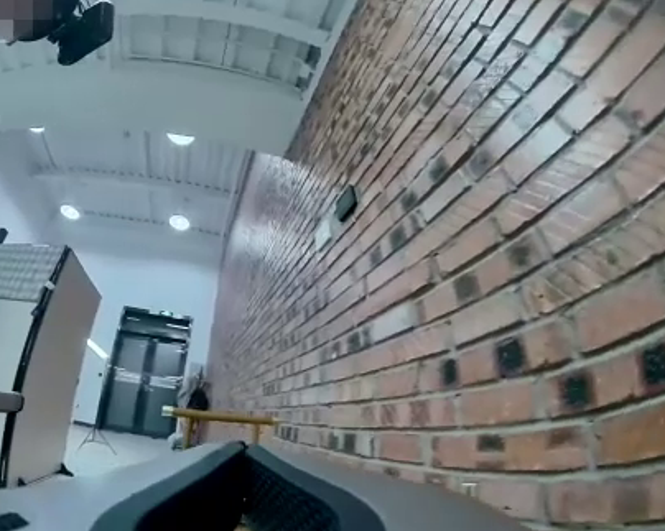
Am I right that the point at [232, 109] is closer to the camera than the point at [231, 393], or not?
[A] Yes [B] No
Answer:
A
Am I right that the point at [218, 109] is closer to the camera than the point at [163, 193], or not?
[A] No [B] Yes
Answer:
B
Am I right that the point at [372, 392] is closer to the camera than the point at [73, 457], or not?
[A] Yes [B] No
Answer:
A
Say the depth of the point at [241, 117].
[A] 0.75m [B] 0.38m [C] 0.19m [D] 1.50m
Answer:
D
